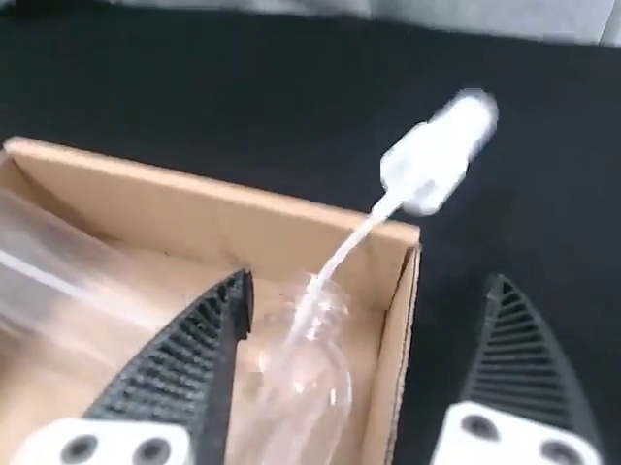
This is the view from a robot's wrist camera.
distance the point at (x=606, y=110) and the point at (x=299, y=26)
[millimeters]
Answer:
Looks like 189 millimeters.
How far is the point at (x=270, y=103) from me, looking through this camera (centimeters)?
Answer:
The point at (x=270, y=103) sits about 25.1 centimeters away.
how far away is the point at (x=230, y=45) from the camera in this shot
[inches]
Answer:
Roughly 11.3 inches.
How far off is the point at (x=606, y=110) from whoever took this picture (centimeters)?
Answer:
It's about 23.5 centimeters away.
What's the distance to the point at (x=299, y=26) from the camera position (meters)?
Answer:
I'd estimate 0.295 meters.
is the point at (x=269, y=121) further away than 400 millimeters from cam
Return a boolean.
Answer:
False
